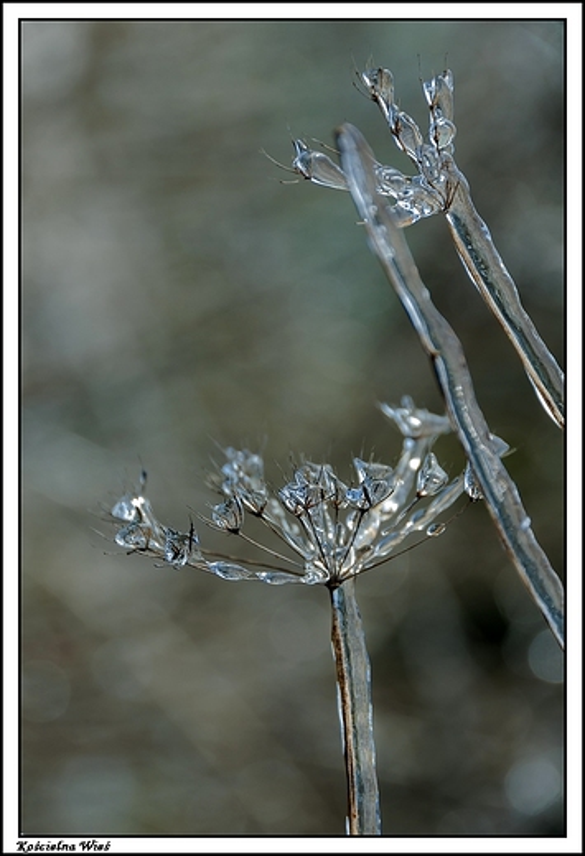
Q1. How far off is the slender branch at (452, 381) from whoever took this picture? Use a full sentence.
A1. From the viewpoint of this photo, the slender branch at (452, 381) is 6.3 in away.

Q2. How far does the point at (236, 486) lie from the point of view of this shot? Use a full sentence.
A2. Seen from the camera, the point at (236, 486) lies at a depth of 8.0 in.

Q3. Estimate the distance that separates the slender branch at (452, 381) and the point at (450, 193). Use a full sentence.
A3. From the slender branch at (452, 381) to the point at (450, 193) it is 1.5 in.

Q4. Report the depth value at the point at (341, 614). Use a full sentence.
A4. Seen from the camera, the point at (341, 614) lies at a depth of 7.1 in.

